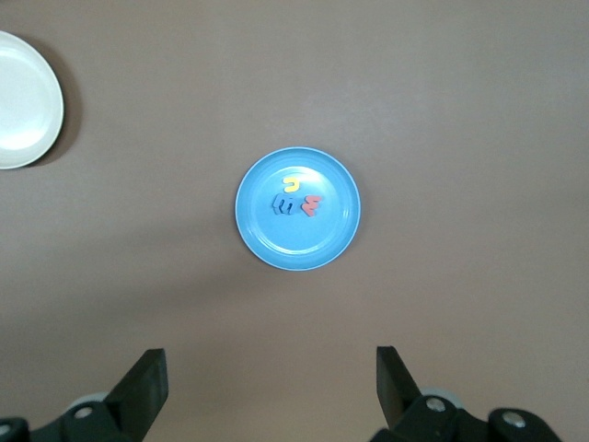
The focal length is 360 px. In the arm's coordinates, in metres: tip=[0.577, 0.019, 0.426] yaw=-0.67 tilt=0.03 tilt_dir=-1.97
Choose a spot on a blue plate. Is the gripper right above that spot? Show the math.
Blue plate: at (297, 203)
Spot straight below the gripper: (285, 222)
Error right in the picture ≈ 0.021 m
Error up in the picture ≈ 0.030 m
Picture right, in the arm's axes = (cos(yaw), sin(yaw)) = (cos(-0.67), sin(-0.67)) = (0.784, -0.621)
Picture up, in the arm's axes = (-sin(yaw), cos(yaw)) = (0.621, 0.784)
Move = error right × picture right + error up × picture up = 0.021 × (0.784, -0.621) + 0.030 × (0.621, 0.784) = (0.035, 0.010) m
Goal = tip + move = (0.577, 0.019) + (0.035, 0.010) = (0.612, 0.029) m
Distance to move = √(0.035² + 0.010²) = 0.036 m
Lined up (within 0.02 m)? 0.036 ≥ 0.02, so no
